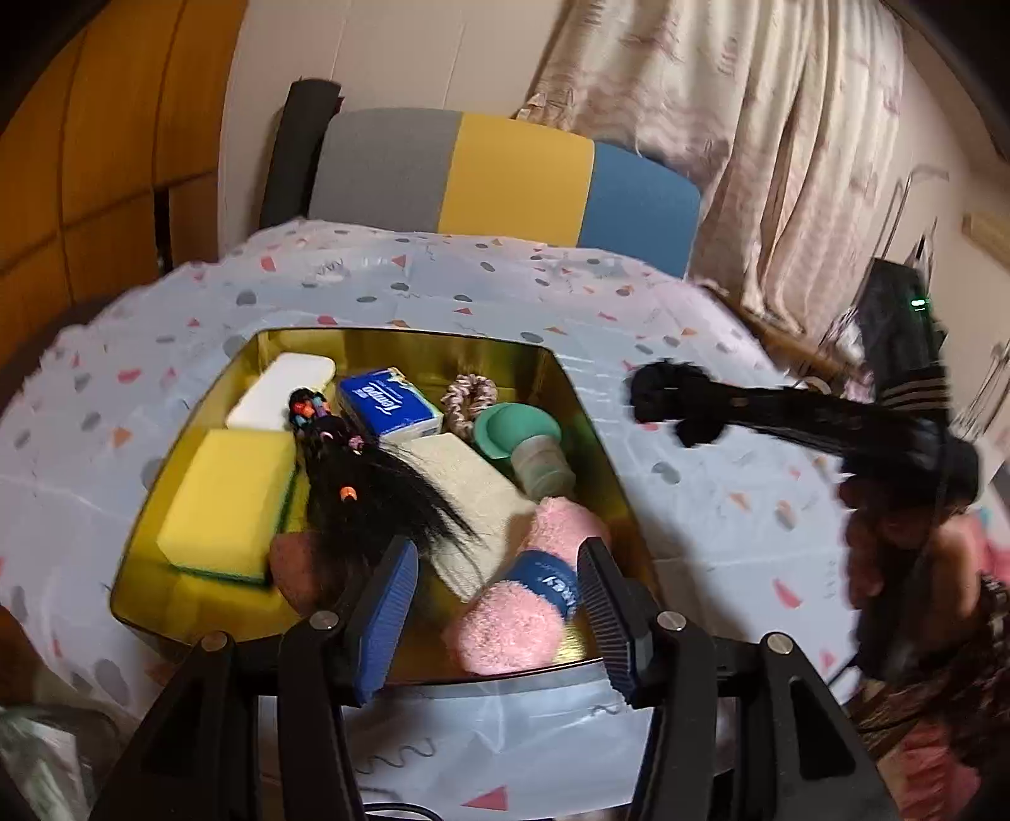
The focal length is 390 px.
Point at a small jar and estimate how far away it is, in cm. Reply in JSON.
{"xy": [540, 468], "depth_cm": 26.1}
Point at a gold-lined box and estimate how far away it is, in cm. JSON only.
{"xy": [593, 459], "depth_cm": 26.0}
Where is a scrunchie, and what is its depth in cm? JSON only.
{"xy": [468, 401], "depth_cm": 32.4}
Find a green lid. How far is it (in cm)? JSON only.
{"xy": [515, 430], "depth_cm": 28.1}
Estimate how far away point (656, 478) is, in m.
0.336
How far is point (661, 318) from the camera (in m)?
0.670
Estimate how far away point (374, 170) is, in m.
0.820
